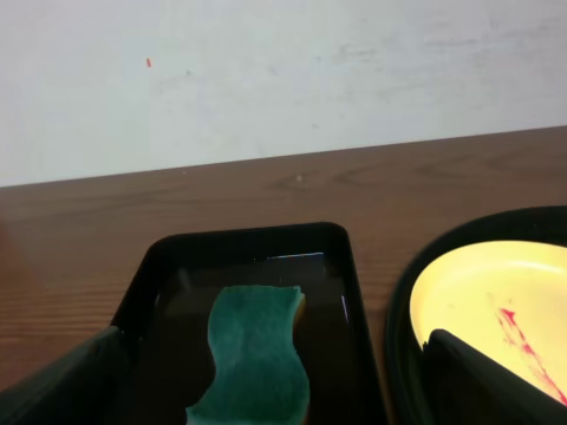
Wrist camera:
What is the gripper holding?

Nothing; it appears to be open and empty.

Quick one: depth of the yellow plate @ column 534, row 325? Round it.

28 centimeters.

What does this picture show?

A wooden surface against a pale wall holds a black tray with a green-topped sponge in it, next to a dark round dish with a yellow plate that has a red smear, with blurry dark gripper fingers at the bottom edges.

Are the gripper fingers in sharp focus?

No, they are blurry.

